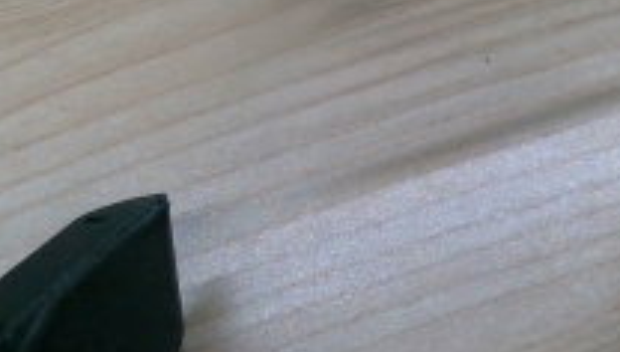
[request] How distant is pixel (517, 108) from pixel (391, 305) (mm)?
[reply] 44 mm
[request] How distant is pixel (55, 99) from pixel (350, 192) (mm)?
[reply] 59 mm
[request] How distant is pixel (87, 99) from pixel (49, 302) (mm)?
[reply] 70 mm
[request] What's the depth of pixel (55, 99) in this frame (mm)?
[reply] 128 mm
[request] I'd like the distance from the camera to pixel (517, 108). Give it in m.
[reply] 0.116 m
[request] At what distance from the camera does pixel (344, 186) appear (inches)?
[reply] 4.4 in
